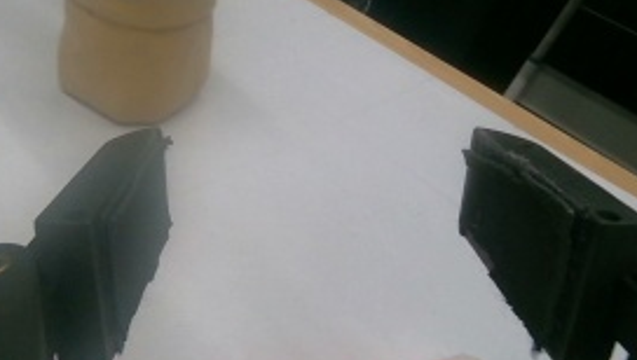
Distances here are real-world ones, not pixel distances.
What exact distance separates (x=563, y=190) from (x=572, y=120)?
67.92 inches

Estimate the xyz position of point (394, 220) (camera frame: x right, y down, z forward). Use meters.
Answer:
(0.040, 0.021, 0.277)

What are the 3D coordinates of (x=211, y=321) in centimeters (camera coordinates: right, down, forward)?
(-4.1, 5.3, 19.3)

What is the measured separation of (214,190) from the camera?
24.7 centimetres

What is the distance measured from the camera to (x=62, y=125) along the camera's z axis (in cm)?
24.4

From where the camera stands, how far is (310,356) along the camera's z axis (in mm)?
197

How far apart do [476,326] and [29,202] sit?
202mm

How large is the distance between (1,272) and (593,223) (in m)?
0.077

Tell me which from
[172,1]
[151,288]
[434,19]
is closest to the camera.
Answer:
[151,288]

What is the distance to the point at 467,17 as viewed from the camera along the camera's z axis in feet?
5.622

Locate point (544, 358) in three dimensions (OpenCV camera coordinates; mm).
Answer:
(99, 79, 239)

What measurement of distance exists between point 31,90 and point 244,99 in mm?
123

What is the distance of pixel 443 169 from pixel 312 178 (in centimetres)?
9.9

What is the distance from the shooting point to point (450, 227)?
0.289 m

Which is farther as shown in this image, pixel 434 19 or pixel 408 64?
pixel 434 19

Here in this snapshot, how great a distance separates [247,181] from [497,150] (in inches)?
7.22

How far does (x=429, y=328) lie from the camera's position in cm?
22.8

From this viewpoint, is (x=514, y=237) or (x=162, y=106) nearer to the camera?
(x=514, y=237)

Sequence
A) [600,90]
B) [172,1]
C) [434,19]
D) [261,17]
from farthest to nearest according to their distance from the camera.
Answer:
[434,19]
[600,90]
[261,17]
[172,1]

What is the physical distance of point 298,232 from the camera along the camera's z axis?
0.805ft

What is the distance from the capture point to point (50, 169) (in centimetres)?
22.0

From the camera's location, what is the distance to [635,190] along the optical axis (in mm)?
436

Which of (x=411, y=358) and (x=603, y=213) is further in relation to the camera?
(x=411, y=358)
